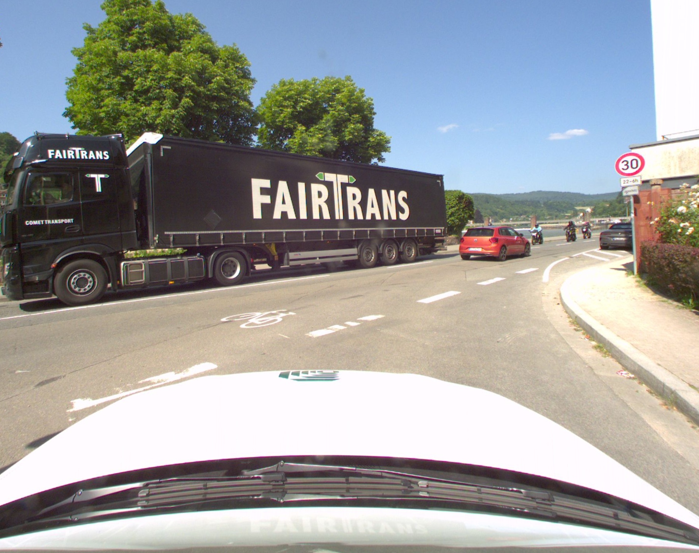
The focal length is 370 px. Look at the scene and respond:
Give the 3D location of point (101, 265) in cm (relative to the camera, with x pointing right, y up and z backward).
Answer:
(-572, 23, -789)

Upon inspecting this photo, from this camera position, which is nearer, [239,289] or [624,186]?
[239,289]

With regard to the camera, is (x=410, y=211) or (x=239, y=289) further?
(x=410, y=211)

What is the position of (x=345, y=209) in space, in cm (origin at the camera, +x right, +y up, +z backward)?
(-22, 242, -1347)

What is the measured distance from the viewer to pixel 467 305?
7519 millimetres

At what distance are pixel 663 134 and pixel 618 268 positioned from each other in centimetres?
433

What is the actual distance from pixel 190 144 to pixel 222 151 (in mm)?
932

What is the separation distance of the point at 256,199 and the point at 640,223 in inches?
400

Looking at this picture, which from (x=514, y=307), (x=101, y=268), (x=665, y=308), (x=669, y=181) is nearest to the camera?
(x=665, y=308)

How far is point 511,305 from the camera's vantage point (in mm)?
7559

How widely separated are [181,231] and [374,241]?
25.7 feet

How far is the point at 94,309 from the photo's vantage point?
23.3 ft

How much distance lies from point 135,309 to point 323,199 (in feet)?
24.1

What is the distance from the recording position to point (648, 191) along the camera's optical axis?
33.0 feet

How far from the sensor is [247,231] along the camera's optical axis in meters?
10.5

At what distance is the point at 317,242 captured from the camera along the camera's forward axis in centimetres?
1317

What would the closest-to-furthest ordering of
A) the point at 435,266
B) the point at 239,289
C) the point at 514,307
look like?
1. the point at 514,307
2. the point at 239,289
3. the point at 435,266

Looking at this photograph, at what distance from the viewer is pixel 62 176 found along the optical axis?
730 cm

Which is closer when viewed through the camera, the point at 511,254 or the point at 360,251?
the point at 360,251

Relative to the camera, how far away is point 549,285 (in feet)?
32.1

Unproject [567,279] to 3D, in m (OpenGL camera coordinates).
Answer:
(5.37, 0.00, -10.13)

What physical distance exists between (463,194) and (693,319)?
81.9 feet

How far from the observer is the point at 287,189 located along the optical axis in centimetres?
1158
